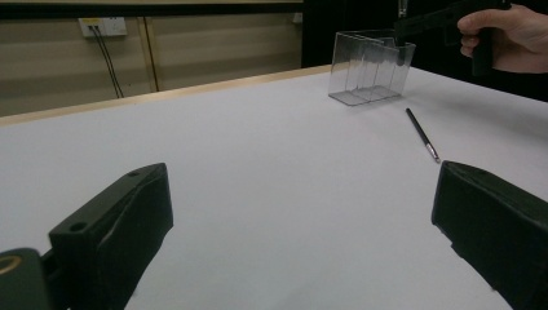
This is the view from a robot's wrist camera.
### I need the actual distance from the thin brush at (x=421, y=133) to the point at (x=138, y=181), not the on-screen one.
14.7 inches.

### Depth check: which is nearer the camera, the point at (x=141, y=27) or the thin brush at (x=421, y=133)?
The thin brush at (x=421, y=133).

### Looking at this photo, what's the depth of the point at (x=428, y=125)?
15.5 inches.

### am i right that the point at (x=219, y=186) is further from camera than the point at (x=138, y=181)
Yes.

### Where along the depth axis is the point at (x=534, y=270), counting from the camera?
2.4 inches.

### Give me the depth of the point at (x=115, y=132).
13.3 inches.

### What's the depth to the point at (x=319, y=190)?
10.5 inches.

